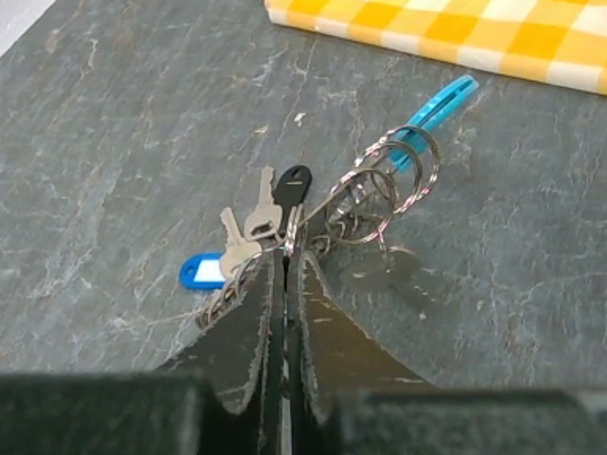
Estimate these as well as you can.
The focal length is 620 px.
### Compute the depth of point (290, 142) in camera coordinates.
1: 37.2 cm
2: 89.8 cm
3: 57.8 cm
1

### Point (150, 99) is further than point (212, 271) by how much?
1: 5.2 cm
2: 21.6 cm
3: 44.0 cm
4: 10.6 cm
4

### Compute the depth of point (330, 186) in camera coordinates.
1: 34.4 cm
2: 56.6 cm
3: 93.1 cm
4: 153.1 cm
1

### Point (547, 373) is it farther from camera than point (172, 60)?
1: No
2: Yes
1

### Estimate the camera's range to point (573, 99).
1: 7.0 cm
2: 11.6 cm
3: 19.1 cm
4: 31.6 cm
4

